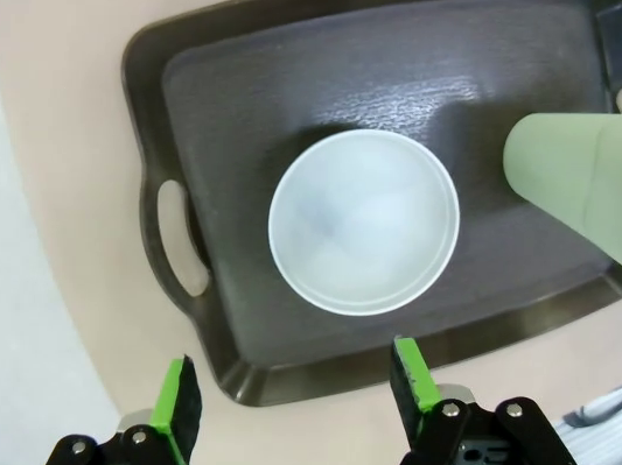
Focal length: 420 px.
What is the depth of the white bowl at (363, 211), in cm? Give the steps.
Real size ~ 12.1 cm
Opposite edges: (364, 129), (364, 315)
Size in the image = 315 - 129 = 186 px
Distance from the camera = focal length * real size / size in the image = 420 * 12.1 / 186 = 27.3 cm
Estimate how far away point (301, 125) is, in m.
0.283
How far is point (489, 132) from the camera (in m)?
0.294
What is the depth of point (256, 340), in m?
0.324
